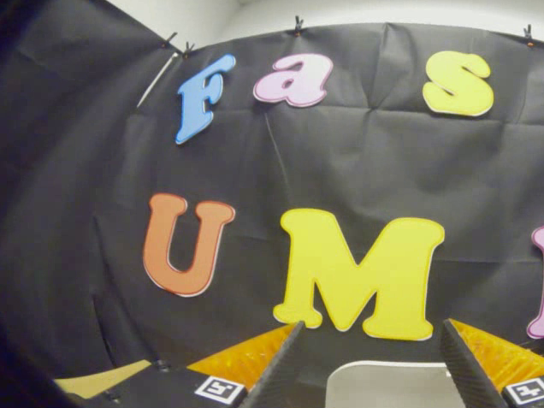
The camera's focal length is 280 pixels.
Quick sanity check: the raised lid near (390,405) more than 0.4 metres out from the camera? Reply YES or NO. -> NO.
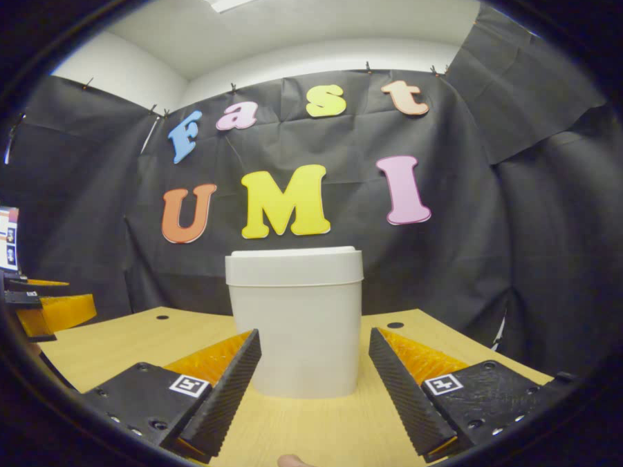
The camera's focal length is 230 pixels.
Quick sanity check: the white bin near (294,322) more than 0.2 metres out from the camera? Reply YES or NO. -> YES.
